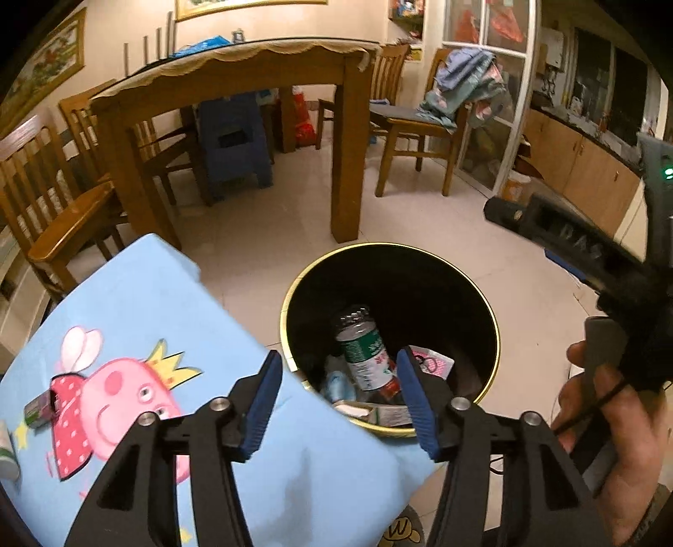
Which is nearest the camera out of the point at (x=349, y=307) and the point at (x=335, y=462)?
(A) the point at (x=349, y=307)
(B) the point at (x=335, y=462)
-> B
In three-dimensional space, how far apart are the point at (x=251, y=200) and the point at (x=204, y=150)?
(A) 0.393 m
(B) 0.779 m
-> A
Please compute the straight-line distance between the point at (x=349, y=307) and the point at (x=335, y=462).
(A) 0.164 m
(B) 0.594 m
(C) 0.252 m
(D) 0.387 m
-> C
Camera distance of the point at (x=204, y=150)?
(A) 1.052 m
(B) 1.640 m
-> A
The point at (x=251, y=200) is it farther from camera than the point at (x=481, y=261)?
(A) Yes
(B) No
-> A
